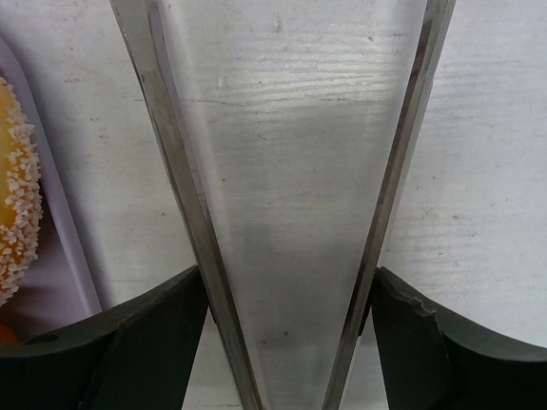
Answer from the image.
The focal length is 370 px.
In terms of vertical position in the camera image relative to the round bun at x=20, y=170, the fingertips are further down.
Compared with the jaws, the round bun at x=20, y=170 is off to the left.
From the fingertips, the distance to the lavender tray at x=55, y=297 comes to 4.0 inches.
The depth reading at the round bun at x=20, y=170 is 4.5 inches.
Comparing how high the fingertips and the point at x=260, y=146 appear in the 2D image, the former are lower.
